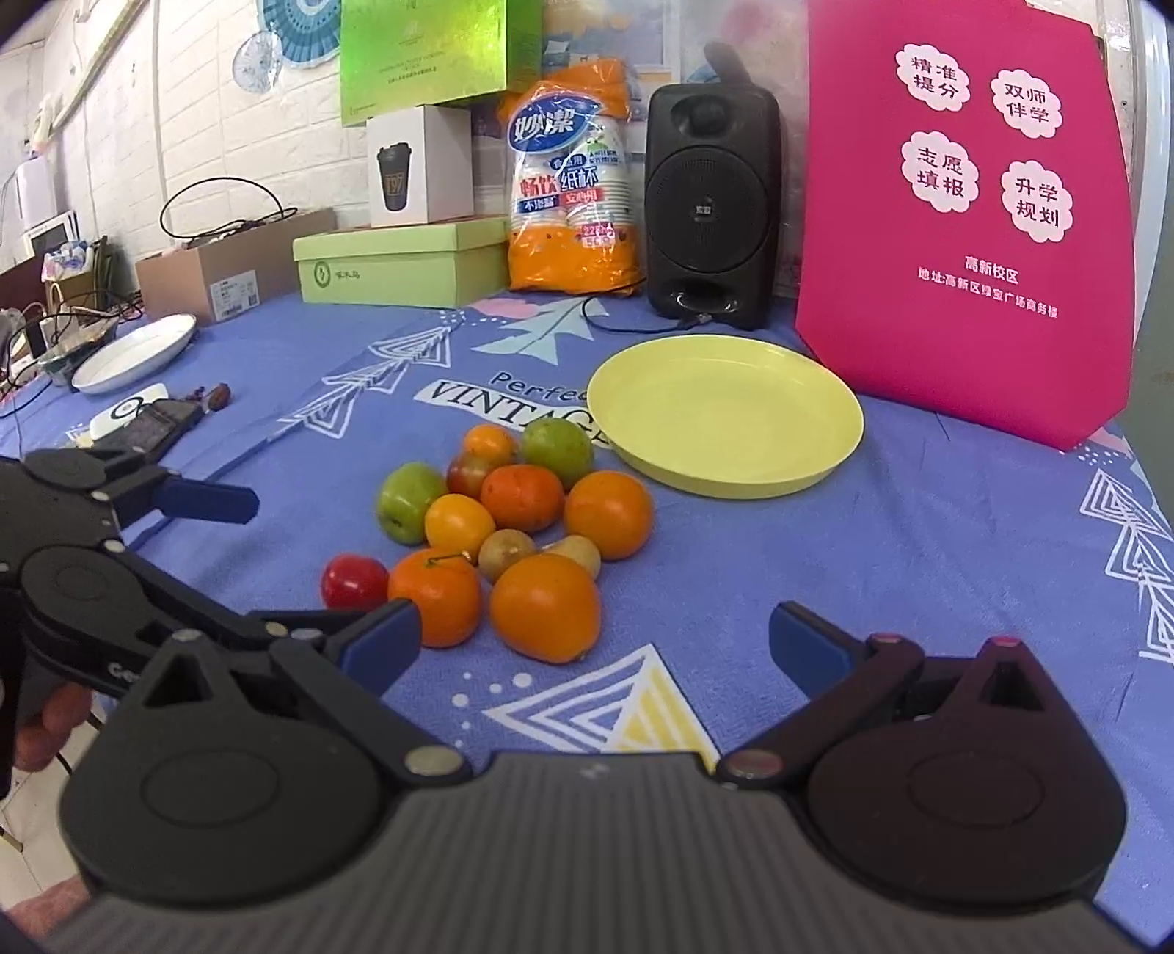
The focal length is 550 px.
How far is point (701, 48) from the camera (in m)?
0.451
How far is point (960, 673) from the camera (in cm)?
7.2
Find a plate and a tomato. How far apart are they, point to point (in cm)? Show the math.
Plate: pixel (725, 414), depth ≈ 36.7 cm
Tomato: pixel (354, 580), depth ≈ 21.6 cm
Offset in the image plane ≈ 21.2 cm
Depth offset = 36.7 - 21.6 = 15.1 cm
Total distance = √(offset in the image plane² + depth offset²) = √(21.2² + 15.1²) = 26.0 cm
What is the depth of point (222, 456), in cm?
33.4
